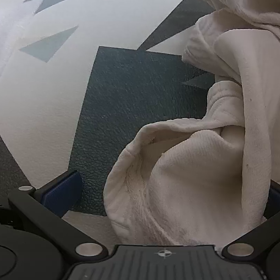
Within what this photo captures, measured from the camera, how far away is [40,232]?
75 millimetres

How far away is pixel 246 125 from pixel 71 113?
0.13 meters

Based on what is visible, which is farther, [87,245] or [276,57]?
[276,57]

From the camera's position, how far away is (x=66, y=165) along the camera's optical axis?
0.17 meters

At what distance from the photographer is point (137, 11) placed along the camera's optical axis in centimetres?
26.1

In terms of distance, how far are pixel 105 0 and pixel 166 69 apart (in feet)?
0.46

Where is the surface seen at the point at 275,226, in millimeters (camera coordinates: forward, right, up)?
(70, 41, -28)

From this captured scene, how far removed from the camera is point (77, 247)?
66 mm

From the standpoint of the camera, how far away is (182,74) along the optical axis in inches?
8.29

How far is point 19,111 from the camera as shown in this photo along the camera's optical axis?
7.83 inches

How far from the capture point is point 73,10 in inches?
10.62

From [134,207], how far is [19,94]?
147 mm

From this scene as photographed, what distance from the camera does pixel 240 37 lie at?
0.13m

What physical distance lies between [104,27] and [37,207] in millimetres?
212

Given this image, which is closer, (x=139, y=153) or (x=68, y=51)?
(x=139, y=153)

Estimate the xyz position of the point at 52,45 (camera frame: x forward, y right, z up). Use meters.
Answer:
(0.237, -0.089, 0.092)

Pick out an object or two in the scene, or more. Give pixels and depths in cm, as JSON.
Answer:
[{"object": "patterned table", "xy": [107, 91], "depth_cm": 20.4}]

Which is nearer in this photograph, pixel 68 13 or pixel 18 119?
pixel 18 119
